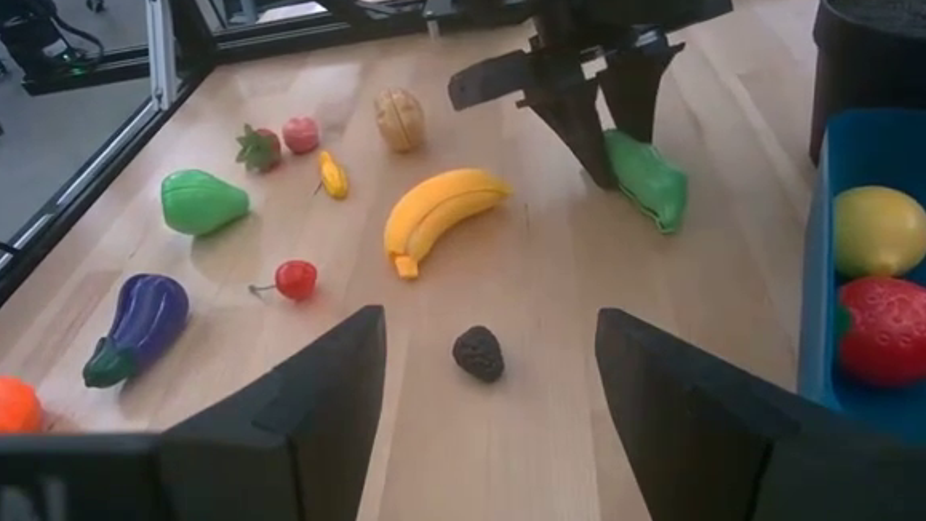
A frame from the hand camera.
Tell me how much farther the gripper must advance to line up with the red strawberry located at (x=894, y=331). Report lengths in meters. It's 0.08m.
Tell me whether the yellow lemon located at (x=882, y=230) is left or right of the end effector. Right, that's it.
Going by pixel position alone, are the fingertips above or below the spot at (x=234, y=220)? In the frame, the fingertips are below the spot at (x=234, y=220).
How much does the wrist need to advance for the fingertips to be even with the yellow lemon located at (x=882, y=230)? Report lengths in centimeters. That'd be 13cm.
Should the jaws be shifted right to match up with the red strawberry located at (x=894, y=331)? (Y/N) Y
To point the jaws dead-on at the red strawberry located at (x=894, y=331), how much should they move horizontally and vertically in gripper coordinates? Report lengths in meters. Shift 0.17m right and 0.04m down.
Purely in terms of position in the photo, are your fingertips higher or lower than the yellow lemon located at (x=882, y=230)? In the photo, the fingertips appear lower than the yellow lemon located at (x=882, y=230).
